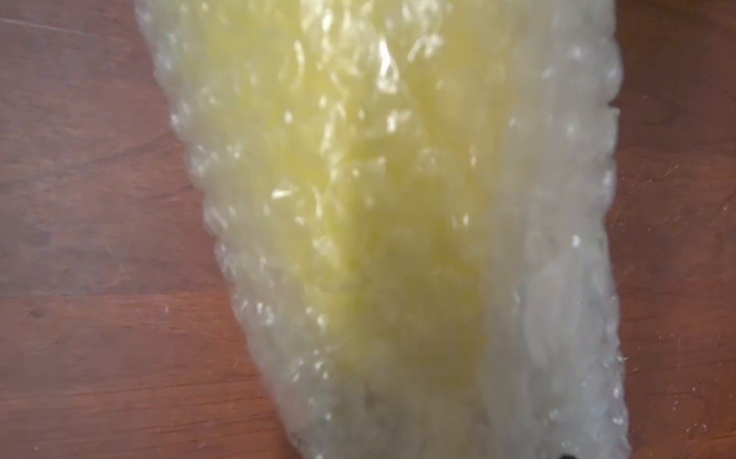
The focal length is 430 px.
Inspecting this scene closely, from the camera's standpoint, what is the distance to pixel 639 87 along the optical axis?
17.5 centimetres

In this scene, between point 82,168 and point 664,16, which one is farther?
point 664,16

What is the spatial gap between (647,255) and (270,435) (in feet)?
0.573

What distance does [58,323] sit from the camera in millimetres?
134

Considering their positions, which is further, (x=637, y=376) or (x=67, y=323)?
(x=637, y=376)

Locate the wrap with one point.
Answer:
(442, 394)

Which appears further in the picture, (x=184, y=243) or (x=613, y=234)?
(x=613, y=234)

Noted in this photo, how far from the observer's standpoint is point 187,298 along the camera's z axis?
0.141 meters

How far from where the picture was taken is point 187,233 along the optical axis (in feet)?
0.458

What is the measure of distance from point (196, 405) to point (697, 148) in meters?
0.232

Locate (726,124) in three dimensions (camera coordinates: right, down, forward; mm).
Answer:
(174, -48, 190)

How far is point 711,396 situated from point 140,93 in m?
0.282

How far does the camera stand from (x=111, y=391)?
0.138 m

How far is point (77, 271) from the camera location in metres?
0.134

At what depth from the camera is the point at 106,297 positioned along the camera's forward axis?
0.136m

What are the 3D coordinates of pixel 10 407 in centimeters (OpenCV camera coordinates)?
(-10.0, 4.7, 13.3)

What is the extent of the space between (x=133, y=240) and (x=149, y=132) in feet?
0.098

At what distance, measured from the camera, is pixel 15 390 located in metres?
0.133
